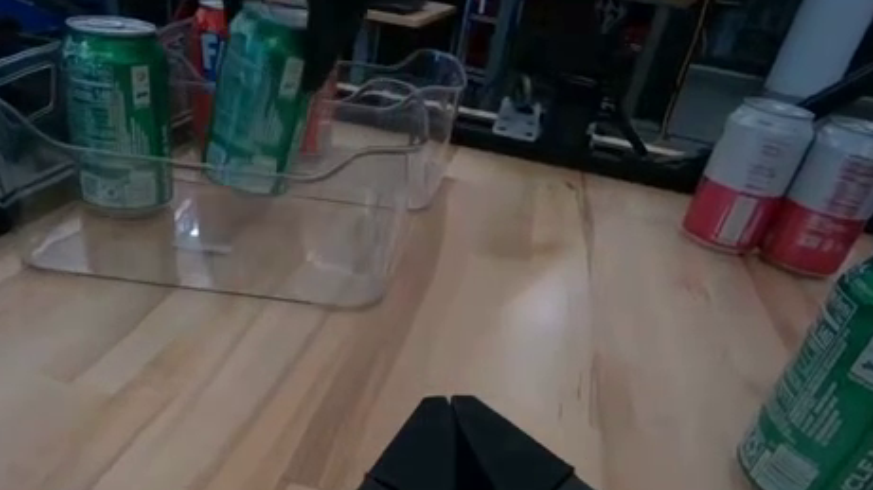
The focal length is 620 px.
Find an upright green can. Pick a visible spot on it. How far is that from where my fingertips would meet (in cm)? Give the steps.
Where the fingertips would meet: at (443, 428), depth: about 11.0 cm
Upright green can: at (118, 112), depth: about 39.0 cm
Forward = object depth - fingertip depth = 39.0 - 11.0 = 28.0 cm
Right of the fingertips: about -18.2 cm
Down from the fingertips: about -15.3 cm
Total distance = sqrt(forward^2 + right^2 + down^2) = sqrt(28.0^2 + (-18.2)^2 + (-15.3)^2) = 36.7 cm
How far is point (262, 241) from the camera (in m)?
0.363
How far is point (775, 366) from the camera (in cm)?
39.7
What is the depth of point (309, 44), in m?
0.371
